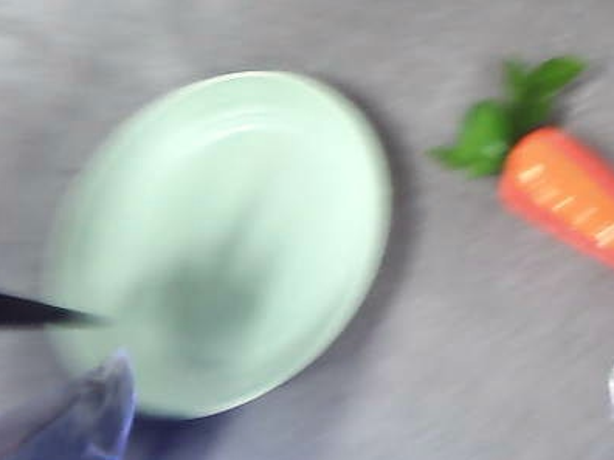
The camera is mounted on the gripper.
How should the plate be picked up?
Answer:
Grip it by the rim and keep it level while lifting.
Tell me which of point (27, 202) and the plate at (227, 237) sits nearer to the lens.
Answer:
the plate at (227, 237)
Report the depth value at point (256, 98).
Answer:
43.3 centimeters
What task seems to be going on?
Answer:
A gripper is moving near a plate and a carrot, perhaps to pick one up or put the carrot on the plate.
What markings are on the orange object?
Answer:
Short, pale streaks
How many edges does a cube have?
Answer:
A cube has 12 edges.
